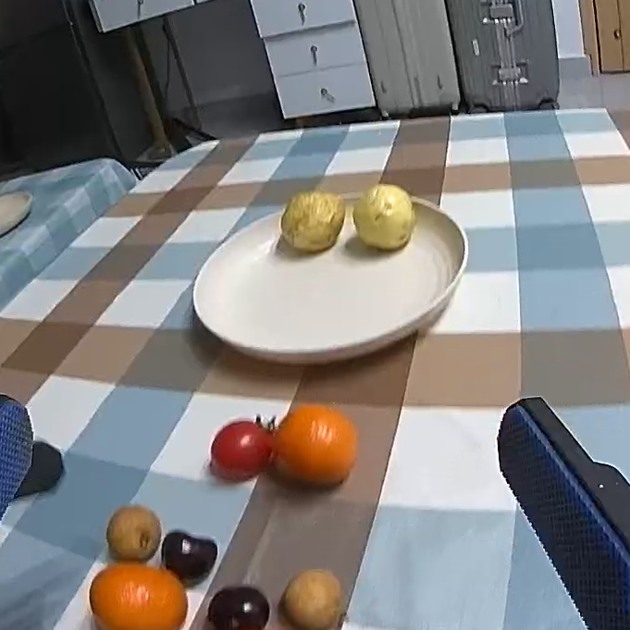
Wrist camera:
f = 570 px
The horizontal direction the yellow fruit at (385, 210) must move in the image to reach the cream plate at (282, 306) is left.
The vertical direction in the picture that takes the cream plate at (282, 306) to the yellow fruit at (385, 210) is up.
